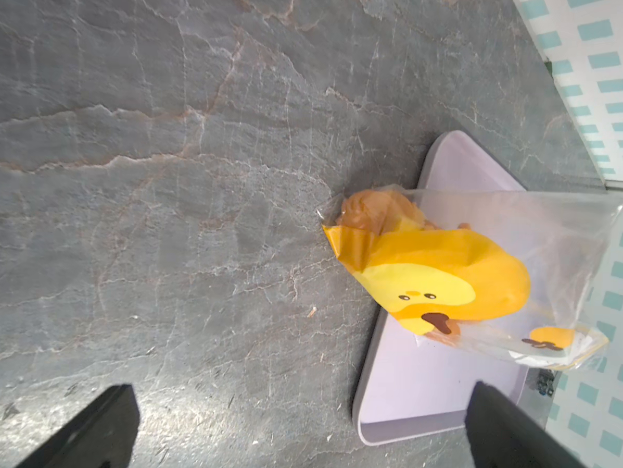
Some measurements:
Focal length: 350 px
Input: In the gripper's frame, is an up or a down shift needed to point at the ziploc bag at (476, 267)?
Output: Down.
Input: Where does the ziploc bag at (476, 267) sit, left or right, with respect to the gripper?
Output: Right.
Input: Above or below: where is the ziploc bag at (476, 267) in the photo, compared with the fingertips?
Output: Above.
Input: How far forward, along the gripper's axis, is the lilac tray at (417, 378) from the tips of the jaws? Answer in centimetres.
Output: 18.0 centimeters.
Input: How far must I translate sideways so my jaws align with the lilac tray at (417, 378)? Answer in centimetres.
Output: Right 12.0 centimeters.
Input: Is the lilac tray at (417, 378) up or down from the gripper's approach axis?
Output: Down.
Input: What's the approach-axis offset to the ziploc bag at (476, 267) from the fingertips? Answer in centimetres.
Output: 9.1 centimeters.
